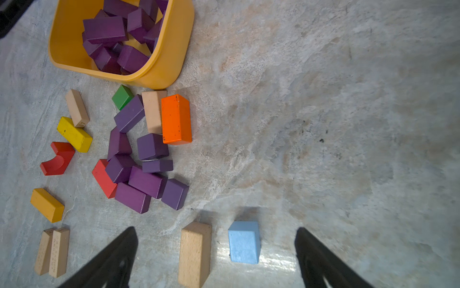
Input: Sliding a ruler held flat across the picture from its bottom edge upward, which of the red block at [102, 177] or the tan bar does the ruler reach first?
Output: the tan bar
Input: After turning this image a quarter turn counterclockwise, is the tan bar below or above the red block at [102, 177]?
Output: above
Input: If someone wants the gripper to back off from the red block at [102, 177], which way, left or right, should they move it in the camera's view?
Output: right
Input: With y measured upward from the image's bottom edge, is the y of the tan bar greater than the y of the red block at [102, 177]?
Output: no
